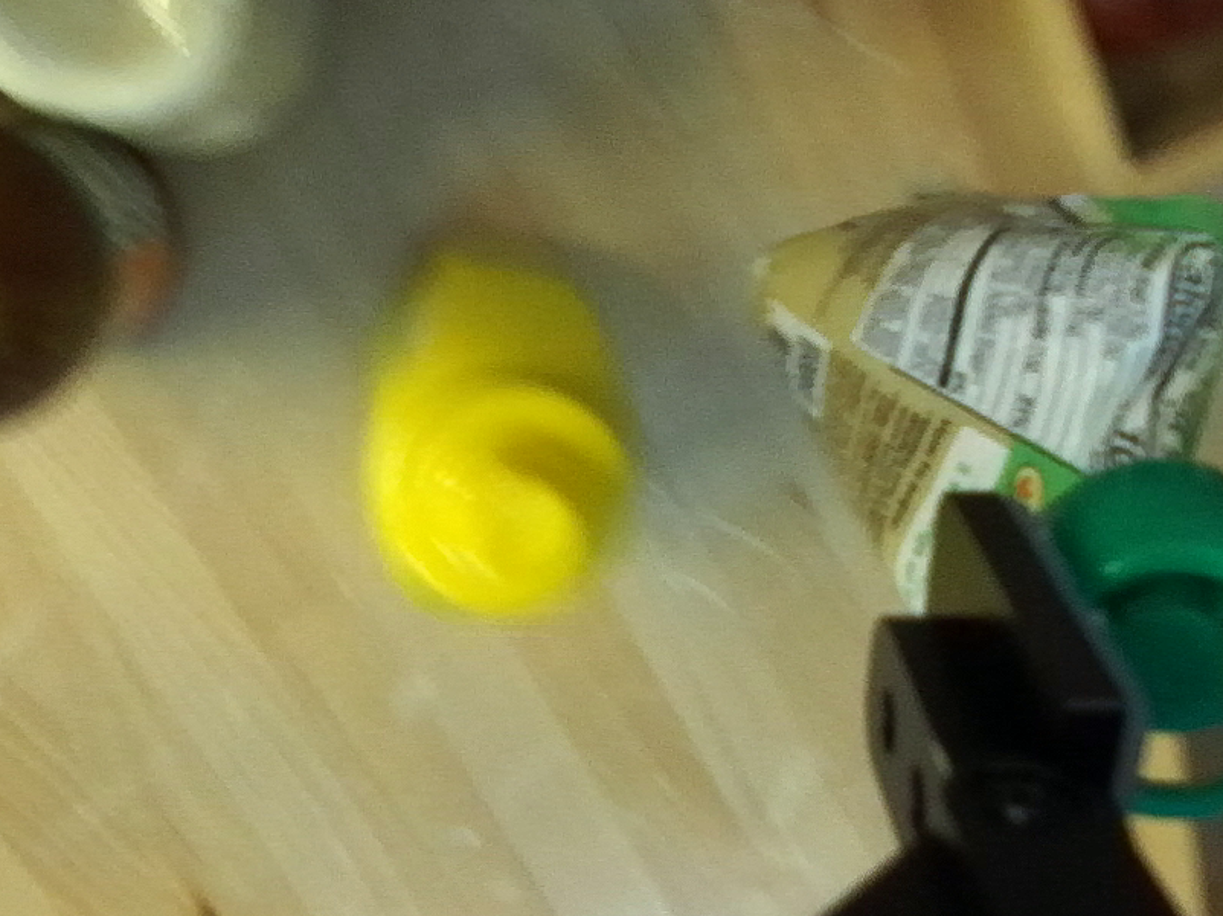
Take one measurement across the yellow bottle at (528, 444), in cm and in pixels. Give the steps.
Actual size ≈ 4.7 cm
Opposite edges: (371, 412), (630, 466)
Apparent size = sqrt((630 - 371)^2 + (466 - 412)^2) = 265 px
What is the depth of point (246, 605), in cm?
40.6
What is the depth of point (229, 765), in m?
0.419
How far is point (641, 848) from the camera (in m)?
0.437
